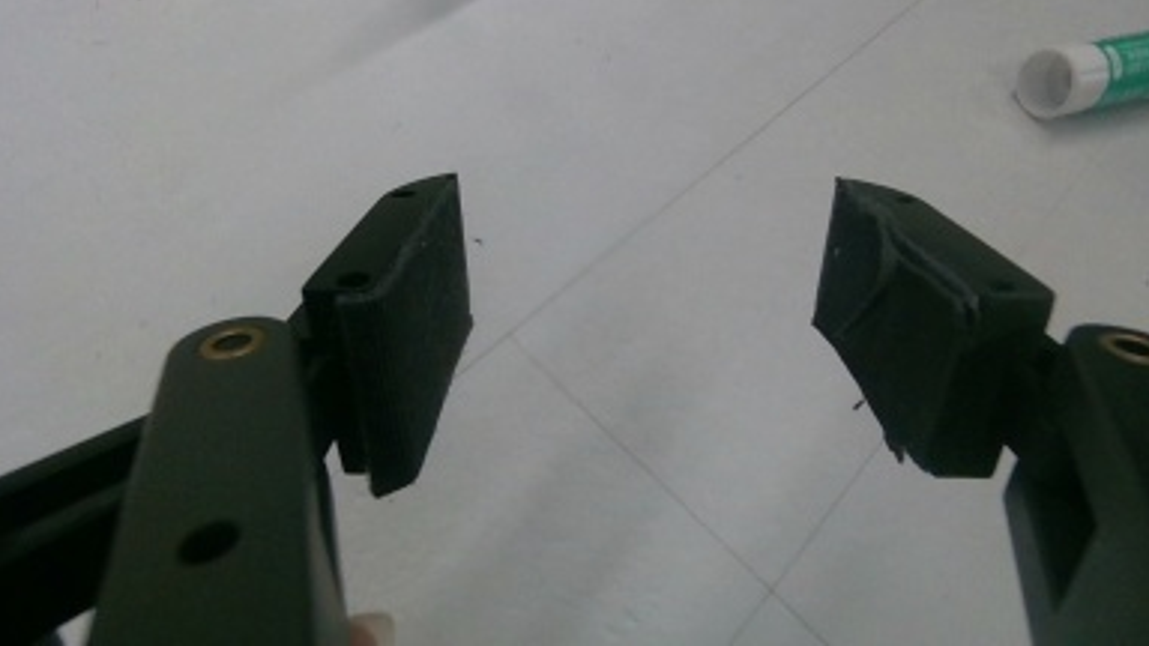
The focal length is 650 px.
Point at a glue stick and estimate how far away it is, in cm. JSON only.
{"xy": [1129, 67], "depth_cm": 22.8}
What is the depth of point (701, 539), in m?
0.156
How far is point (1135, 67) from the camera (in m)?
0.228
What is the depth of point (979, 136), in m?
0.235
